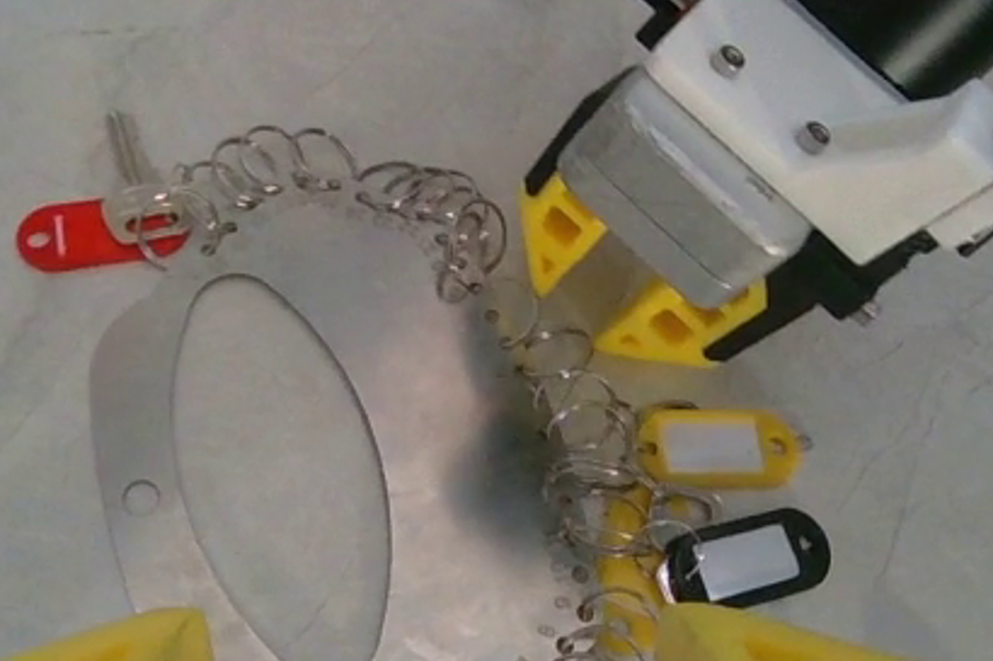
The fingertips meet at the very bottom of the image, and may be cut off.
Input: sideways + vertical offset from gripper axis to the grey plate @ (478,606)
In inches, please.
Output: 0.5 inches to the right / 4.0 inches down
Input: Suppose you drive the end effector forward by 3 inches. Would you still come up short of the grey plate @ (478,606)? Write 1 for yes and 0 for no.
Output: 1
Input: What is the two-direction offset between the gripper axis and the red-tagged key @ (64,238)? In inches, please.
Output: 4.1 inches to the left / 1.3 inches down
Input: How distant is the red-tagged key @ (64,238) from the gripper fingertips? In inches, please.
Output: About 8.4 inches
